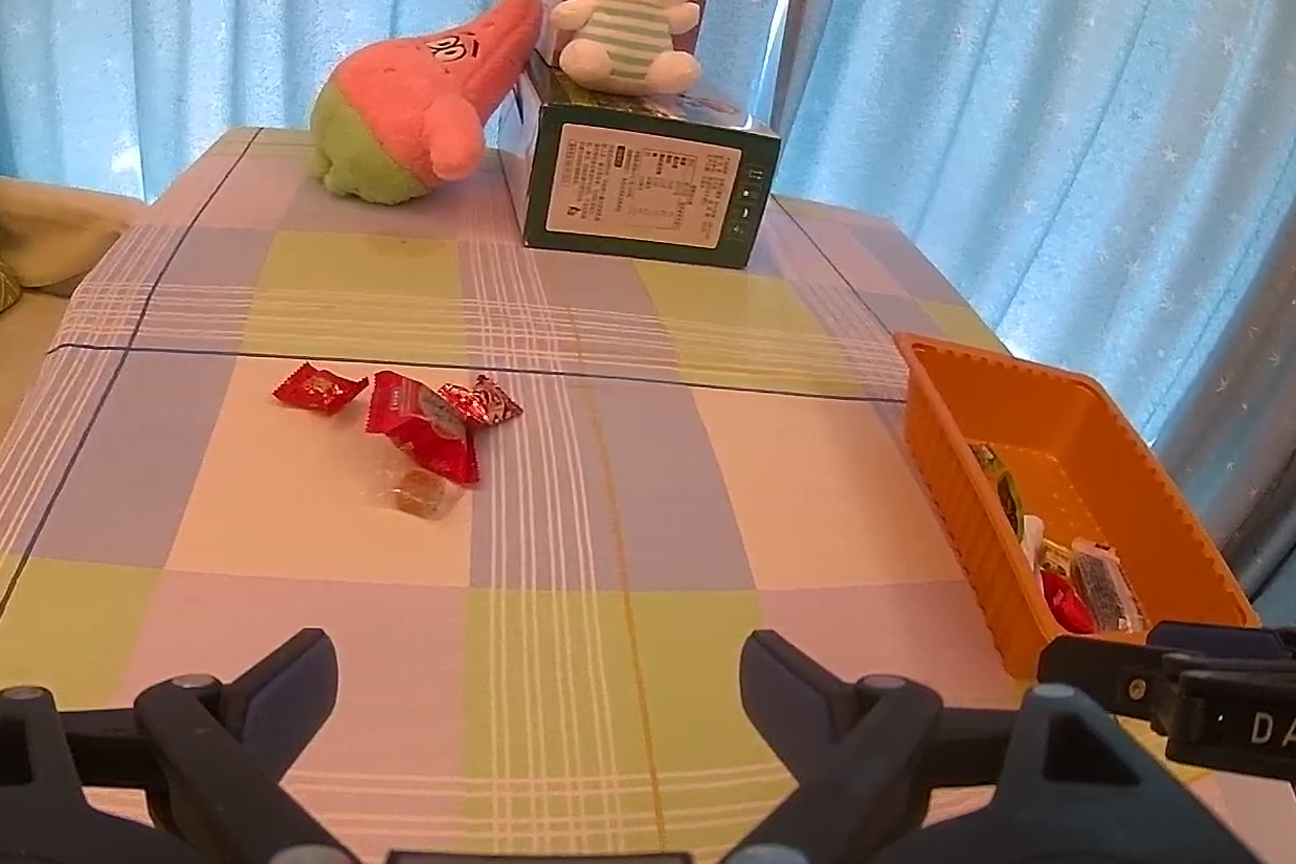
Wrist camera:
the red candy packet near (406, 412) is the destination; in depth from the camera, the green box near (668, 180) goes closer
The red candy packet near (406, 412) is the target; the vertical direction the pink-green plush near (401, 114) needs to travel in the image is down.
For the pink-green plush near (401, 114) to get to the green box near (668, 180), it must be dragged across the image to the right.
With respect to the red candy packet near (406, 412), the green box near (668, 180) is positioned to the right in the frame.
the depth move for the pink-green plush near (401, 114) to reach the red candy packet near (406, 412), relative to the camera, is closer
In this shot, the vertical image direction of the red candy packet near (406, 412) with respect to the green box near (668, 180) is down.
